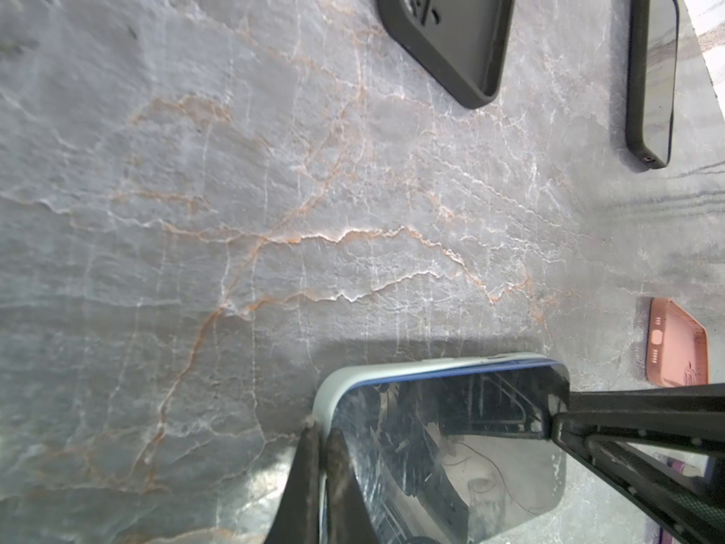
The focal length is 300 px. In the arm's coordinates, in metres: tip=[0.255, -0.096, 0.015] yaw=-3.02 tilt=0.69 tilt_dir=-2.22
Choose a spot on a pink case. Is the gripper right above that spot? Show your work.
Pink case: at (675, 348)
Going straight down, the gripper lands at: (302, 425)
Gap right in the picture ≈ 0.411 m
Gap up in the picture ≈ -0.024 m (measured in the arm's xy plane; from this camera angle, the point appears above the landing spot)
Picture right, in the arm's axes = (cos(yaw), sin(yaw)) = (cos(-3.02), sin(-3.02)) = (-0.993, -0.121)
Picture up, in the arm's axes = (-sin(yaw), cos(yaw)) = (0.121, -0.993)
Move = gap right · picture right + gap up · picture up = 0.411 · (-0.993, -0.121) + (-0.024) · (0.121, -0.993) = (-0.411, -0.026) m
Target = tip + move = (0.255, -0.096) + (-0.411, -0.026) = (-0.156, -0.122) m
Length of the move = √((-0.411)² + (-0.026)²) = 0.412 m
Lined up (within 0.02 m)? 0.412 ≥ 0.02, so no
